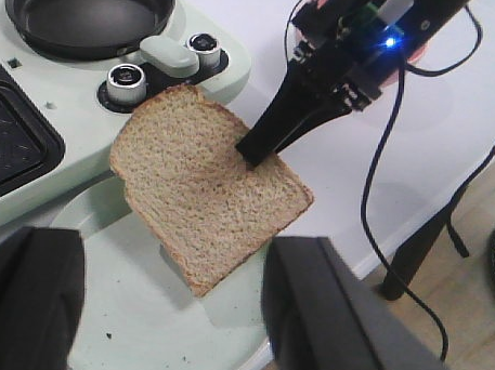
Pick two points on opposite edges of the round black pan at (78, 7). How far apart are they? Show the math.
True span ~ 16.2 cm
Edge pixels: (5, 5), (173, 5)
Apparent span = 173 - 5 = 168 px
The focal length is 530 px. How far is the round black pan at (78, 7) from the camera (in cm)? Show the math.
Distance = focal length * true span / apparent span = 530 * 16.2 / 168 = 51.1 cm
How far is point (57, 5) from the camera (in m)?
0.556
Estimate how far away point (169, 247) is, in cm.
35.9
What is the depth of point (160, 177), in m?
0.378
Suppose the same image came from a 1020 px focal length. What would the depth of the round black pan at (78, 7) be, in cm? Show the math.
Distance = focal length * true span / apparent span = 1020 * 16.2 / 168 = 98.4 cm
